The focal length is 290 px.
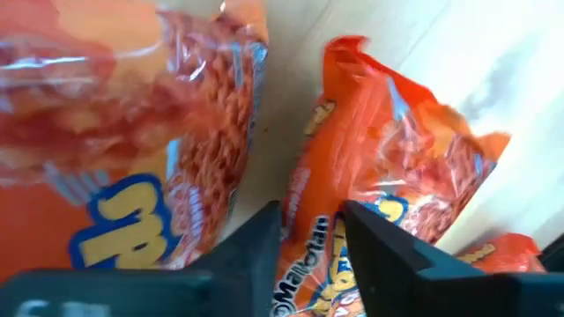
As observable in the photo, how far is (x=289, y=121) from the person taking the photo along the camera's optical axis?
0.14m

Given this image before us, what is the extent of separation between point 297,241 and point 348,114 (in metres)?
0.05

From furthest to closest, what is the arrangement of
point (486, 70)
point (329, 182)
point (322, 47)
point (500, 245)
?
point (500, 245)
point (486, 70)
point (322, 47)
point (329, 182)

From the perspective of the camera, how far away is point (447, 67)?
14.7 cm

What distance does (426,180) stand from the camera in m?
0.11

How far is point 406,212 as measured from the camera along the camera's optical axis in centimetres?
10.9

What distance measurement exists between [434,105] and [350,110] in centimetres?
3.7

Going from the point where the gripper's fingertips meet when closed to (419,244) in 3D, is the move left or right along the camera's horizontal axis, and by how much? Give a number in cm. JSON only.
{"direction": "right", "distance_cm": 2.3}

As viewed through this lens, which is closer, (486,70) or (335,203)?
(335,203)

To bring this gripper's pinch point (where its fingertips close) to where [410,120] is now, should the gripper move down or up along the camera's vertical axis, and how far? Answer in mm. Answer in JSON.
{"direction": "up", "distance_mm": 33}

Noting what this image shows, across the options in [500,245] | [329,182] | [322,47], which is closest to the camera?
[329,182]

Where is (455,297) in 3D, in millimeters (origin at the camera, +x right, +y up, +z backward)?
(28, -22, -46)

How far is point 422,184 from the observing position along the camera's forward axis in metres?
0.11

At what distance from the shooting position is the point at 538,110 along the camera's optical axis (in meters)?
0.18

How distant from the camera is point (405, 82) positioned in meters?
0.10

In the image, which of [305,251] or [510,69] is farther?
[510,69]

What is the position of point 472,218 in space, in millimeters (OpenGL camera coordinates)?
(151, -46, -226)

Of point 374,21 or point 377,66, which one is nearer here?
point 377,66

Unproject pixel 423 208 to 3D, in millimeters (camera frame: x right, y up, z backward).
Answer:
(55, -18, -112)

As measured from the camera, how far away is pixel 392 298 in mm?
67

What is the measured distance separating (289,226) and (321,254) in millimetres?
15

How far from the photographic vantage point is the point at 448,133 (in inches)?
4.22

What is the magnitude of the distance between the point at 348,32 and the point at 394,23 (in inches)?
0.89

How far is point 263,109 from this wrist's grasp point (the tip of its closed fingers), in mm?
52

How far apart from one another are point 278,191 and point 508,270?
198 millimetres

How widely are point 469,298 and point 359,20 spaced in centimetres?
11.5

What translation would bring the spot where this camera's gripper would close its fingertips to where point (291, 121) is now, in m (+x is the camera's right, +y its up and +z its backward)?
(-0.007, 0.039, -0.029)
